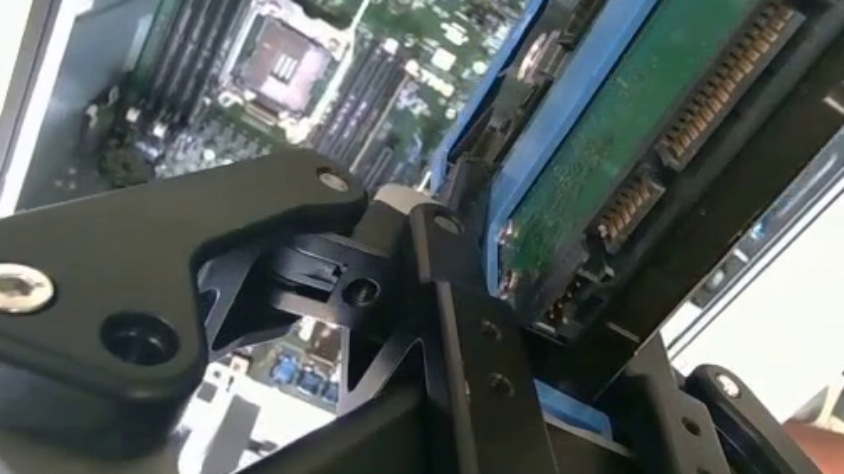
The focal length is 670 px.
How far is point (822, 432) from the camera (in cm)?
97.2
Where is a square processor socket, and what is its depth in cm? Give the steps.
Location: (286, 64)
Opposite edges: (251, 54), (315, 84)
Apparent size = √((315 − 251)² + (84 − 54)²) = 71 px
Actual size ≈ 5.0 cm
Depth = focal length × actual size / apparent size = 670 × 5.0 / 71 = 47.2 cm
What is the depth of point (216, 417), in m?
0.692
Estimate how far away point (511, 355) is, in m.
0.090
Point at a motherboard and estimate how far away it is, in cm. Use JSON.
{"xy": [327, 22], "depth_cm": 47.6}
